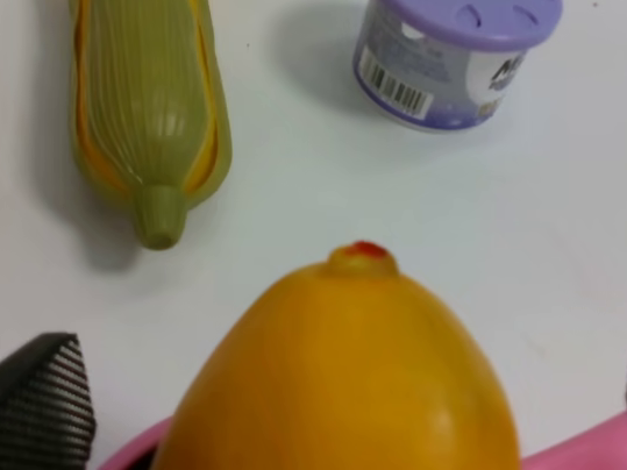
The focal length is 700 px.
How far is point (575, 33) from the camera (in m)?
0.345
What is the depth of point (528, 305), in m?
0.227
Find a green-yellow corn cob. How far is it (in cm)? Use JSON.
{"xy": [147, 109], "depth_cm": 19.1}
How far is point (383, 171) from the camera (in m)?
0.251
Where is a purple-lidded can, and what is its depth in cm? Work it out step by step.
Position in the image: (455, 22)
Edge pixels: (365, 14), (544, 40)
Apparent size = √((544 - 365)² + (40 - 14)²) = 181 px
True size ≈ 6.4 cm
Depth = focal length × true size / apparent size = 700 × 6.4 / 181 = 24.8 cm
